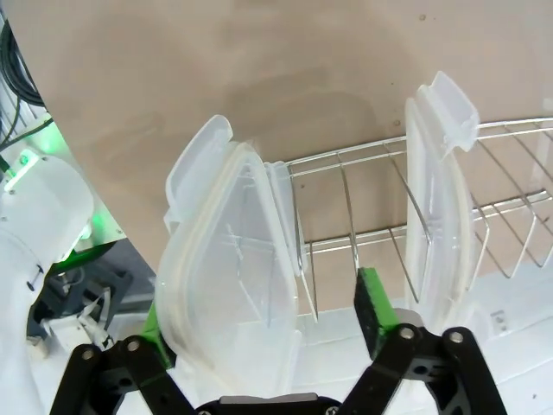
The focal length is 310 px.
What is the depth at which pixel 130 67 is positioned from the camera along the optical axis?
194 mm

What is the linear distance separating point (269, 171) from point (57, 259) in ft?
1.190

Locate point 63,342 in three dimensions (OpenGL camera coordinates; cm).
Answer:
(-131.7, -79.1, -147.2)

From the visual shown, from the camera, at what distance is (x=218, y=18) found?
0.176 m

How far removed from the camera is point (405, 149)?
0.230 m

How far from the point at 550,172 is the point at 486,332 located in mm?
1247

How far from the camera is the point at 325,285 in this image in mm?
336

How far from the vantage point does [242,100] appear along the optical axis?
21.2 cm

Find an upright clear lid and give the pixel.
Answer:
(233,267)

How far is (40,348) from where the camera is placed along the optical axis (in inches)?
66.08

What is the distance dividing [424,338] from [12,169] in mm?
546

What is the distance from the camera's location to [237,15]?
17.5cm

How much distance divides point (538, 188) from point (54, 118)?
466 millimetres

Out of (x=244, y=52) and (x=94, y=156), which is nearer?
(x=244, y=52)

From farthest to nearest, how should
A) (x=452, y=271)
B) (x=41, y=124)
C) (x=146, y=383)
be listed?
(x=41, y=124)
(x=452, y=271)
(x=146, y=383)

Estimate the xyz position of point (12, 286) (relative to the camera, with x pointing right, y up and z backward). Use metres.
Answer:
(-0.320, -0.088, -0.269)

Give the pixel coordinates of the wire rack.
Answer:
(363,238)

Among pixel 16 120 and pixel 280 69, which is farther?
pixel 16 120

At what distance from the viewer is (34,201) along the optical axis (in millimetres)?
338
